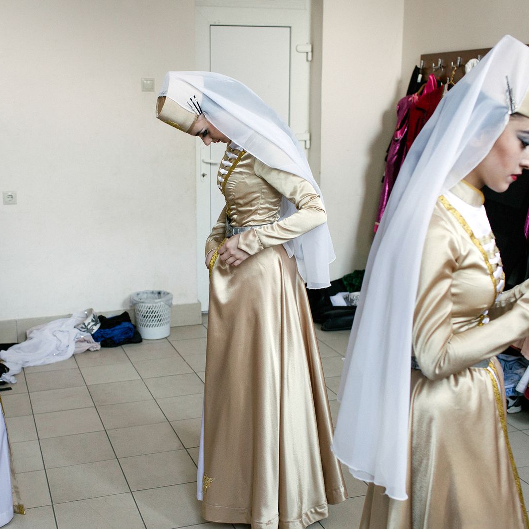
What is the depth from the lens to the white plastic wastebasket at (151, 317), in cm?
477.0
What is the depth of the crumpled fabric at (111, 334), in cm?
466.4
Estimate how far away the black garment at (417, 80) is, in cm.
480.5
